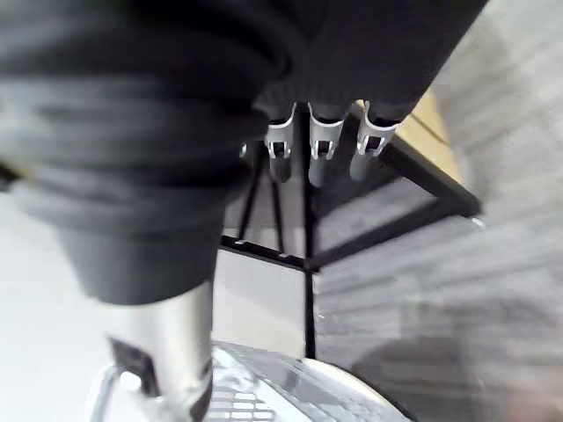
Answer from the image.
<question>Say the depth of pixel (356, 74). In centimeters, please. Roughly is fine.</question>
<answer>approx. 7 cm</answer>
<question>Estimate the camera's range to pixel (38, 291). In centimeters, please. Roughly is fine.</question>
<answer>approx. 60 cm</answer>
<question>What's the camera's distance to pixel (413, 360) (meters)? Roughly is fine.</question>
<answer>approx. 0.59 m</answer>
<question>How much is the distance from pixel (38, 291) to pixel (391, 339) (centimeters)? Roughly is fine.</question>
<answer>approx. 83 cm</answer>
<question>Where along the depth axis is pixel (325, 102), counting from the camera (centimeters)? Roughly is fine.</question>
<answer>approx. 9 cm</answer>
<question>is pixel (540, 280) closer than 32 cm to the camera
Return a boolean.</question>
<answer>false</answer>
